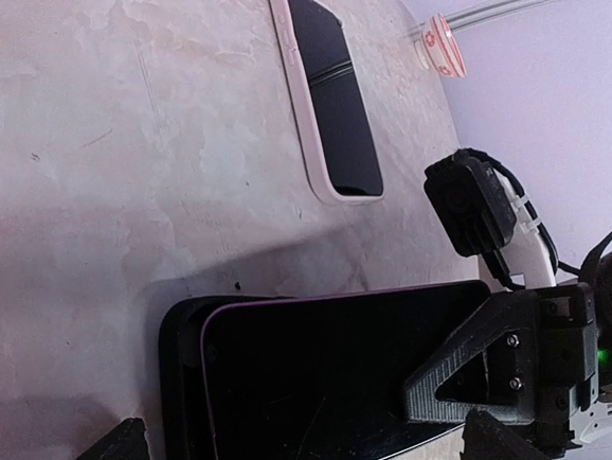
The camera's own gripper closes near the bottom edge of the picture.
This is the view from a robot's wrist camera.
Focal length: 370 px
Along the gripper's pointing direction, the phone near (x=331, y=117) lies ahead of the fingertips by 157 mm.
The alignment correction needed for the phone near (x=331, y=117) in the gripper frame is 18 mm to the right and 68 mm up.
